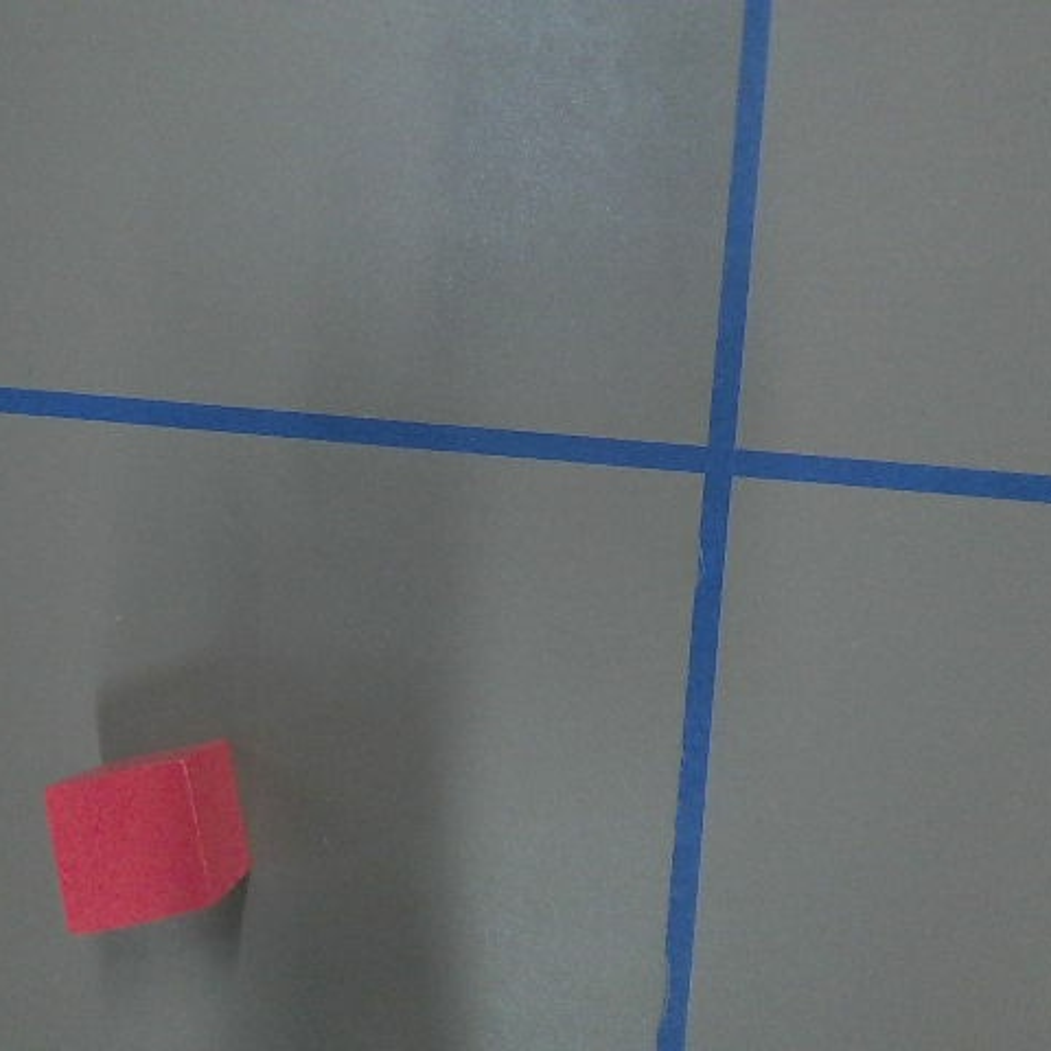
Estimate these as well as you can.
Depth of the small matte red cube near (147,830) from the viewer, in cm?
33.4 cm
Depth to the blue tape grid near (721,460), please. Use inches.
15.0 in
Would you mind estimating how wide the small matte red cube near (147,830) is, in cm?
6.6 cm
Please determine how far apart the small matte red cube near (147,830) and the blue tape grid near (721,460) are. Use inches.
9.6 in
